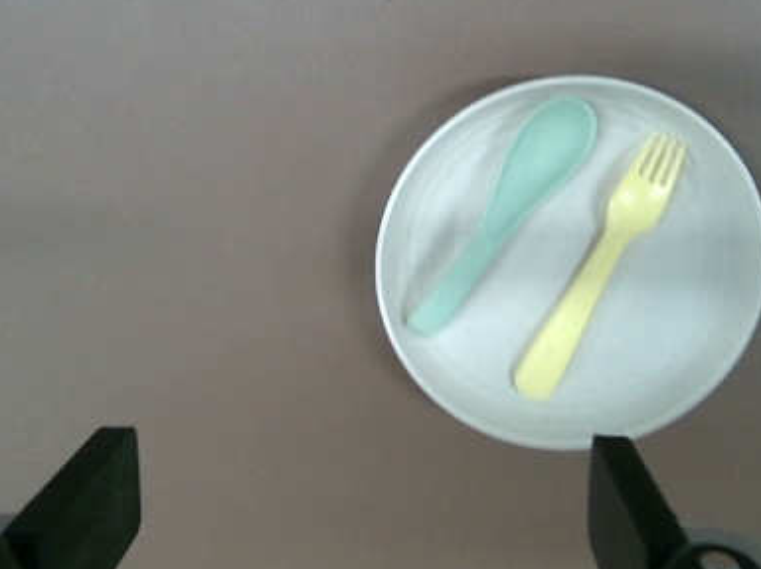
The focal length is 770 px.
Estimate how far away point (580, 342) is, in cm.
42.2
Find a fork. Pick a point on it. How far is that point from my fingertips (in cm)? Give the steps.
Where the fingertips would meet: pixel (365, 477), depth ≈ 16.4 cm
Fork: pixel (637, 200), depth ≈ 38.9 cm
Ahead = object depth − fingertip depth = 38.9 − 16.4 = 22.5 cm
Right of the fingertips ≈ 12.4 cm
Down from the fingertips ≈ -5.6 cm
Straight-line distance = √(ahead² + right² + down²) = √(22.5² + 12.4² + (-5.6)²) = 26.3 cm
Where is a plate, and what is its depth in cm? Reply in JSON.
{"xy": [680, 307], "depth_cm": 41.5}
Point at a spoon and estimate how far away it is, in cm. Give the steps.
Position in the image: (554, 141)
Edges: (425, 335), (580, 102)
Size in the image = √((580 − 425)² + (335 − 102)²) = 280 px
True size ≈ 14.6 cm
Distance from the camera = focal length × true size ÷ size in the image = 770 × 14.6 ÷ 280 = 40.1 cm
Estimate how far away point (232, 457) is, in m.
0.446
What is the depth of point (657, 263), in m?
0.411
